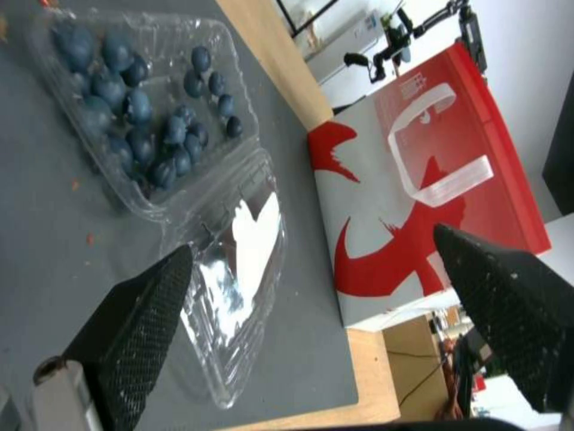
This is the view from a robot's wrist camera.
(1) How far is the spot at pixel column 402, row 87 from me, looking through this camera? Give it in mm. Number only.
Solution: 494
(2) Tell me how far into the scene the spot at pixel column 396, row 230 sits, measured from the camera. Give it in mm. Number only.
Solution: 443
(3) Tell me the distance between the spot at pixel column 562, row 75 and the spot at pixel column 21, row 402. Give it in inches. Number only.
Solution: 173.4
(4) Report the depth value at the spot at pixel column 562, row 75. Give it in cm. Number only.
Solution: 304.5
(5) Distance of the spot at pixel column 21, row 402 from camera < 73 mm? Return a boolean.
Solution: false
